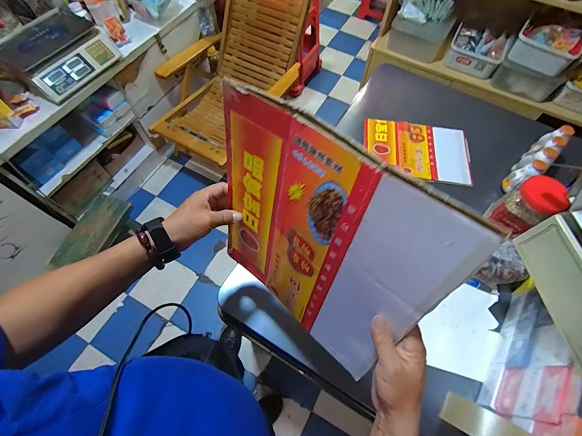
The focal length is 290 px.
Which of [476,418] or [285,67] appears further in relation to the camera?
[285,67]

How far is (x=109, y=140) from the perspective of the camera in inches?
53.80

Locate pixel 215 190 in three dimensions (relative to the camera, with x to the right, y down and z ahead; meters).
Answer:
(-0.114, -0.041, 0.443)

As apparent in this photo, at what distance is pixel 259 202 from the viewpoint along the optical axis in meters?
0.409

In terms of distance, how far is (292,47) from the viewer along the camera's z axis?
1.441 meters

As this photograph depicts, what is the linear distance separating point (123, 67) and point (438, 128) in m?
1.254

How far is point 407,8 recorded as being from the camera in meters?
1.298

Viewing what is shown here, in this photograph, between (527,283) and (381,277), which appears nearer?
(381,277)

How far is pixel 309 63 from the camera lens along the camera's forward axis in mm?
1975

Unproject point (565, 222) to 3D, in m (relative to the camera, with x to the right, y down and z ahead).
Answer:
(0.413, 0.007, 0.441)

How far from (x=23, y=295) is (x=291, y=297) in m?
0.333

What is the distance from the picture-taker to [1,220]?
1.029 metres

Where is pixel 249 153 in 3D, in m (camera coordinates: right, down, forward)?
(-0.053, -0.082, 0.372)

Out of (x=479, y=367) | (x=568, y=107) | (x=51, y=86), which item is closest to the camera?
(x=479, y=367)

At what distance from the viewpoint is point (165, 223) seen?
0.410 metres

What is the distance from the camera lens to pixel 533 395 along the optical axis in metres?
0.489

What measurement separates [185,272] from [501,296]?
4.167 ft

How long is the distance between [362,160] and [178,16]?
5.009ft

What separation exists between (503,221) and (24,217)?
155.4 cm

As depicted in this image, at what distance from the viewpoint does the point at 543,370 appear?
49.6cm

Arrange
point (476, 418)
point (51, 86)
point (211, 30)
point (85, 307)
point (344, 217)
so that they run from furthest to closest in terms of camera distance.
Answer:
1. point (211, 30)
2. point (51, 86)
3. point (476, 418)
4. point (85, 307)
5. point (344, 217)

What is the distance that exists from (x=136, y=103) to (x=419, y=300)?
150.1 cm

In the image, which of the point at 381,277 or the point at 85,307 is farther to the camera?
the point at 85,307
